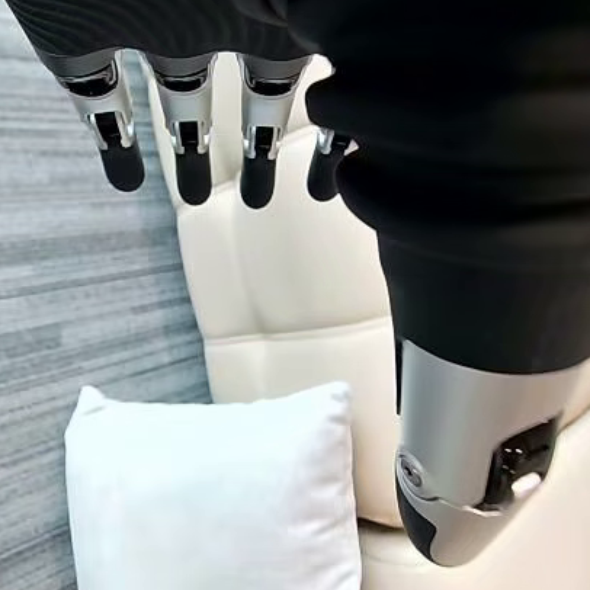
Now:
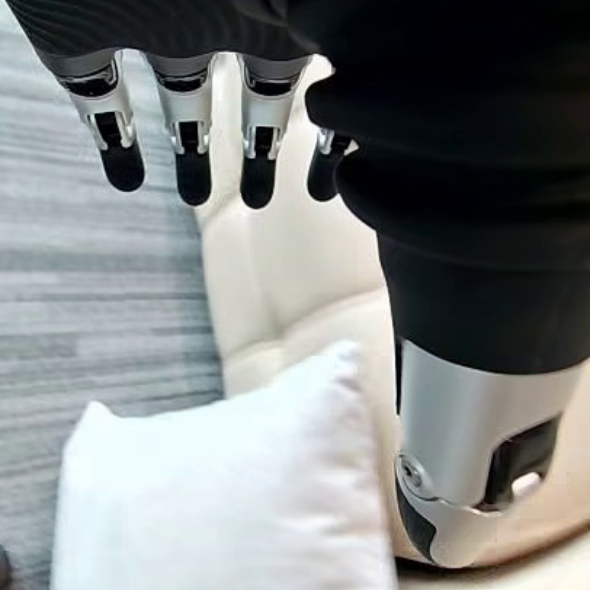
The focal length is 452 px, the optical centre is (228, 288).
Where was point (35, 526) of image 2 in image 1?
[47, 500]
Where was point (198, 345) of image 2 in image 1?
[176, 316]
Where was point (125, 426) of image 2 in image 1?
[123, 418]
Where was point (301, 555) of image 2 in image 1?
[299, 554]
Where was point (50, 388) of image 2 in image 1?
[42, 381]
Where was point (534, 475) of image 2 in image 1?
on the gripper
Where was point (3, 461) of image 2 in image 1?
[10, 453]
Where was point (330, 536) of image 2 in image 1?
[321, 538]
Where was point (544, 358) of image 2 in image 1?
on the gripper
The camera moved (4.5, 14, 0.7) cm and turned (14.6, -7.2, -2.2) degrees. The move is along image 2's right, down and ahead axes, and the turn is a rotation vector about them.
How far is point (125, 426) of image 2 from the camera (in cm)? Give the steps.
Same point in image 1: (123, 418)
Lens distortion: small
With the camera's turn undone = (123, 418) rotated by (-14.6, 7.2, 2.2) degrees = (166, 547)
Disparity in y = 547 - 426 = 121 px
Pixels from centre = 547 - 288 = 259 px
Depth = (focal length * move down - pixels from centre * move ahead) / disparity = (452 * 14 - 259 * 0.7) / 121 = (6328 - 181.3) / 121 = 6146.7 / 121 = 50.8 cm
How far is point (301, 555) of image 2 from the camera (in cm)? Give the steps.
Same point in image 1: (299, 554)
Lens distortion: small
With the camera's turn undone = (299, 554) rotated by (-14.6, 7.2, 2.2) degrees = (367, 759)
Disparity in y = 759 - 555 = 204 px
Pixels from centre = 759 - 288 = 471 px
Depth = (focal length * move down - pixels from centre * move ahead) / disparity = (452 * 14 - 471 * 0.7) / 204 = (6328 - 329.7) / 204 = 5998.3 / 204 = 29.4 cm
